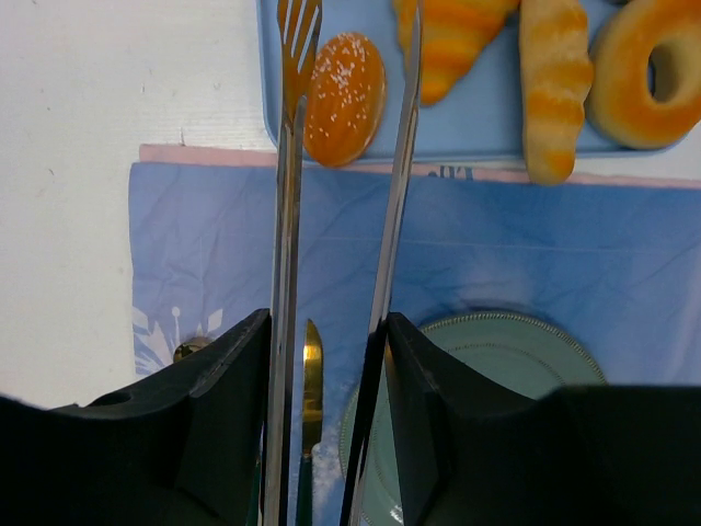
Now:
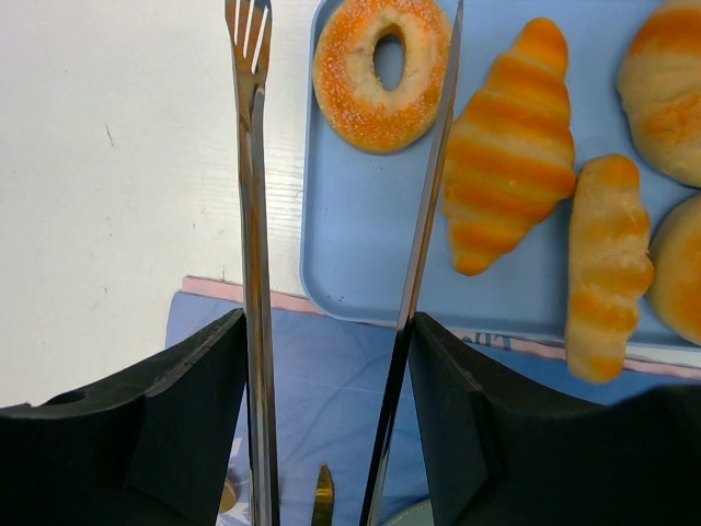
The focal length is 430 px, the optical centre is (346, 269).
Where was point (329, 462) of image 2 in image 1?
[314, 318]
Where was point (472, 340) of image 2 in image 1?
[437, 174]
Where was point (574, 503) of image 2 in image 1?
on the gripper
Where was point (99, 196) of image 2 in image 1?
[26, 64]
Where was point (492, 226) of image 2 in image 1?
[448, 42]
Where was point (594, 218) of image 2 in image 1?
[541, 17]
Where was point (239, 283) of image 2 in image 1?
[200, 146]
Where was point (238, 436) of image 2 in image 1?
[219, 308]
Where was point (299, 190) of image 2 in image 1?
[252, 37]
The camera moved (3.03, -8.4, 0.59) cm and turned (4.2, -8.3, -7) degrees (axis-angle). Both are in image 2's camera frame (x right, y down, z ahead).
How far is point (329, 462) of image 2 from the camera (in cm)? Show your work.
In image 1: (314, 318)
Lens distortion: small
Corrected for the turn = (314, 318) rotated by (-4.2, 8.3, 7) degrees = (369, 350)
Shift in y = 350 - 462 = -112 px
Pixels from centre = 350 - 269 = 81 px
Depth = (focal length · move down - pixels from centre · move ahead) / shift = (430 · (-8.4) - 81 · 0.59) / (-112) = (-3612 - 47.79) / (-112) = -3659.79 / (-112) = 32.7 cm
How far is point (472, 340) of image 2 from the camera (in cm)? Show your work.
In image 1: (437, 174)
Lens distortion: small
Corrected for the turn = (437, 174) rotated by (-4.2, 8.3, 7) degrees = (512, 219)
Shift in y = 219 - 340 = -121 px
Pixels from centre = 219 - 269 = -50 px
Depth = (focal length · move down - pixels from centre · move ahead) / shift = (430 · (-8.4) - (-50) · 0.59) / (-121) = (-3612 - (-29.5)) / (-121) = -3582.5 / (-121) = 29.6 cm
